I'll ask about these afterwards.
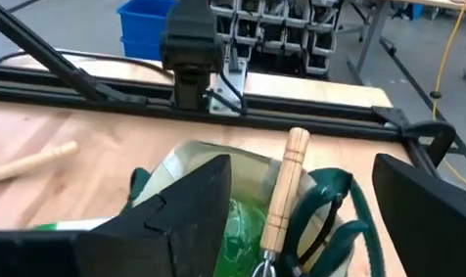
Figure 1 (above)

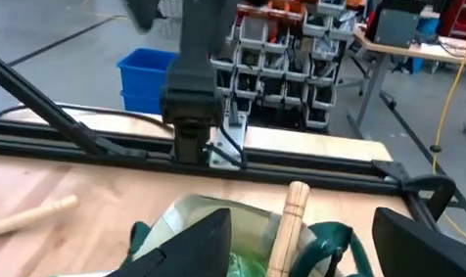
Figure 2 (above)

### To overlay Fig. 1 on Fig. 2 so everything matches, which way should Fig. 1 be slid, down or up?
down

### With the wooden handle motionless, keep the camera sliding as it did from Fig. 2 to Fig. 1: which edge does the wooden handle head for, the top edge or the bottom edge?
the top edge

